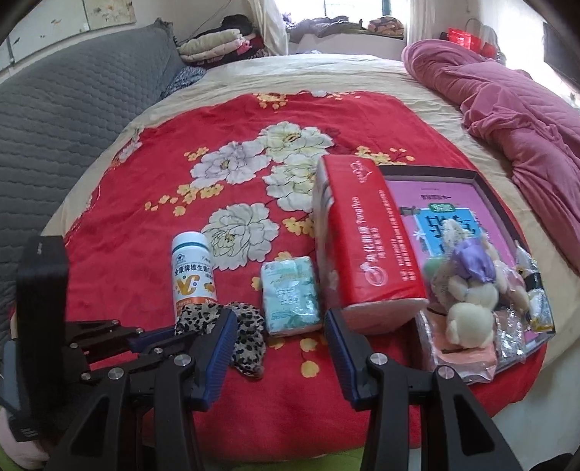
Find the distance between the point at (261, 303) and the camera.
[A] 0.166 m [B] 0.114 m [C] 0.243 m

C

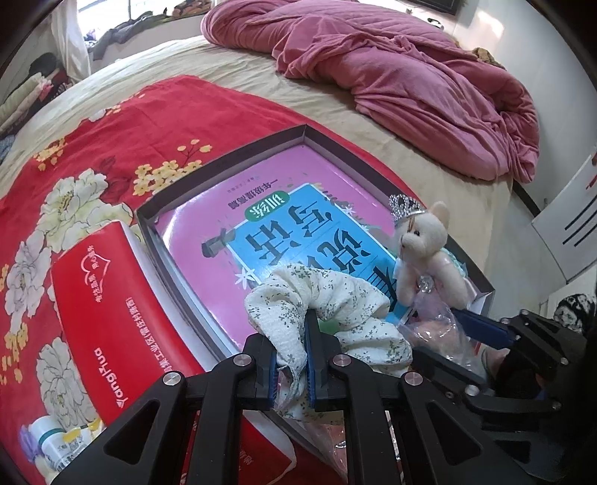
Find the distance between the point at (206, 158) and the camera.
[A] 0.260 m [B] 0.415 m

A

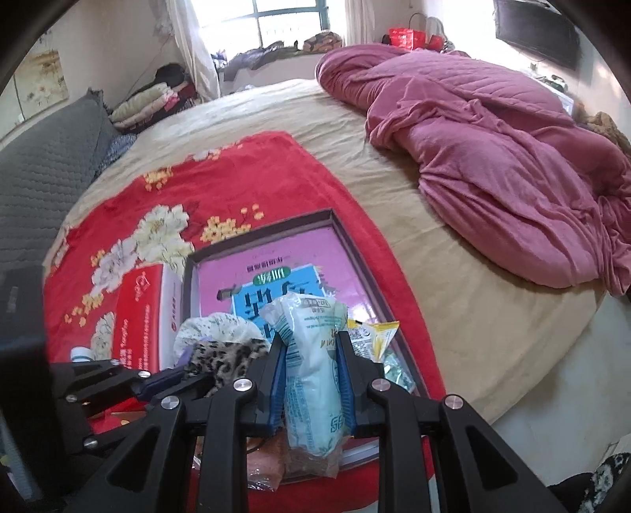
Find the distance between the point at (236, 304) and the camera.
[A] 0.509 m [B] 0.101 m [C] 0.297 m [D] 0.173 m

C

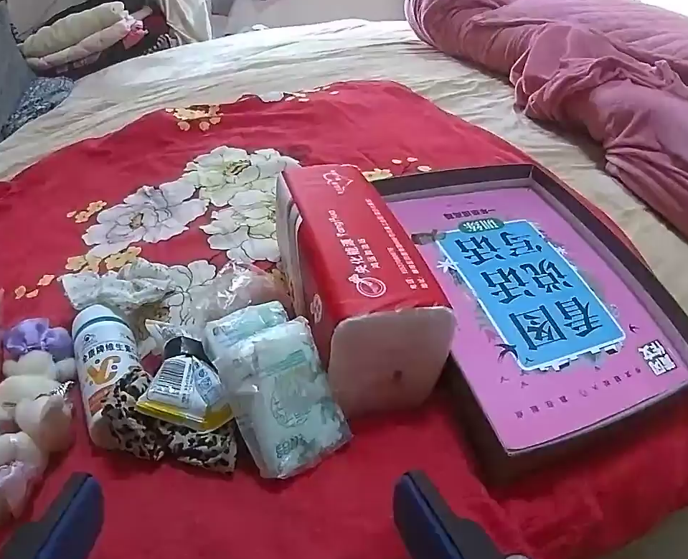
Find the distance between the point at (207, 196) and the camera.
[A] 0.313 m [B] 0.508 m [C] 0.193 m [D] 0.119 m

B

